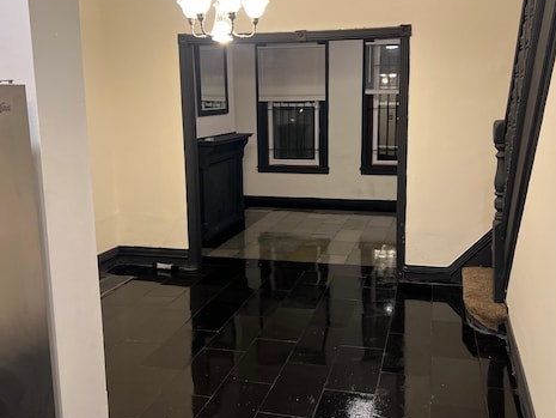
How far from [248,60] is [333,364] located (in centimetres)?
495

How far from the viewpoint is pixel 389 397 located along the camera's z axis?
2.89 metres

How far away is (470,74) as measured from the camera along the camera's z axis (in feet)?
13.7

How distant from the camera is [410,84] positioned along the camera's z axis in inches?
171

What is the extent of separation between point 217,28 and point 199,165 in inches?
84.2

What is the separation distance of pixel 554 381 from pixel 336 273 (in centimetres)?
286

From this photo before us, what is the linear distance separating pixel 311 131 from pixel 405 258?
3090mm

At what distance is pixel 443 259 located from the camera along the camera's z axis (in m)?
4.56

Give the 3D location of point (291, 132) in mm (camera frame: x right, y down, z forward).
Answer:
(177, -1015, 7376)

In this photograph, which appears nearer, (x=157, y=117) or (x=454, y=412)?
(x=454, y=412)

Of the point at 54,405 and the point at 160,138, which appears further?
the point at 160,138

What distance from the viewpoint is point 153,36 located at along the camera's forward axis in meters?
4.84

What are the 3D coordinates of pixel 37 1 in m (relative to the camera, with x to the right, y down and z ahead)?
(-0.67, -0.58, 1.58)

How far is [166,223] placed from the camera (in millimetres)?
5201

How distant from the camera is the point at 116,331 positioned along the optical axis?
3.81 meters

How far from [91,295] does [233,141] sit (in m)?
4.55

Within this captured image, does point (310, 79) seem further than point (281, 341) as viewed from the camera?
Yes

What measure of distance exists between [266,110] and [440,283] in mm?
3691

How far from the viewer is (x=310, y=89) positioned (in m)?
7.16

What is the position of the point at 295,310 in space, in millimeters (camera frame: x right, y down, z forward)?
(133, 739, 4092)

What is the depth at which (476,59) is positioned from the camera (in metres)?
4.15

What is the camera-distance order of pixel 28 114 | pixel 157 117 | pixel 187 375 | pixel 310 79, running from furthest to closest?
pixel 310 79
pixel 157 117
pixel 187 375
pixel 28 114

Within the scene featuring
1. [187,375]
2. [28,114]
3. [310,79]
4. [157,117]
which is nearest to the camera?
[28,114]
